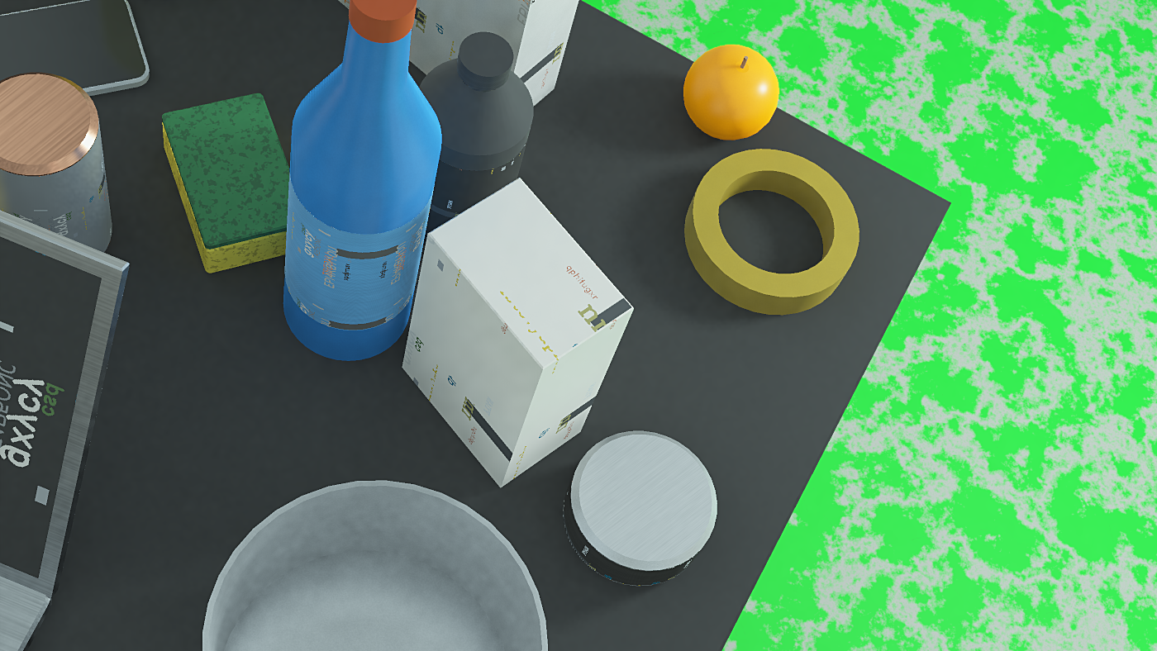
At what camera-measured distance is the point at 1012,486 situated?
1.809 meters

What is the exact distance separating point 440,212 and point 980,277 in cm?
104.0

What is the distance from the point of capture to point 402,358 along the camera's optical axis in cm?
103.0

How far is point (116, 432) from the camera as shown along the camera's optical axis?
97.8 centimetres

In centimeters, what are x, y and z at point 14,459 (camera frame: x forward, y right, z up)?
(87.4, -28.6, -6.8)

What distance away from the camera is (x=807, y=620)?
66.92 inches

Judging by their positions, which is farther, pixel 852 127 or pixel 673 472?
pixel 852 127

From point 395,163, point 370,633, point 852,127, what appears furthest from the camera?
point 852,127

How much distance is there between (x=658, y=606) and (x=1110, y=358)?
3.520 feet

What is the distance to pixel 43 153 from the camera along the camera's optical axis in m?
0.913

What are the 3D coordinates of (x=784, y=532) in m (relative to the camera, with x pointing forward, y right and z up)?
(1.739, 0.208, -0.209)

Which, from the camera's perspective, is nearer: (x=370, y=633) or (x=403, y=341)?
(x=370, y=633)

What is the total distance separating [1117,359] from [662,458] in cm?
106.6

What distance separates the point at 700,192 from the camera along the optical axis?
1.092 meters

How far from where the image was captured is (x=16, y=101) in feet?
3.032

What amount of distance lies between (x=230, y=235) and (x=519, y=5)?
0.215 m

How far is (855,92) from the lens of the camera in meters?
2.012
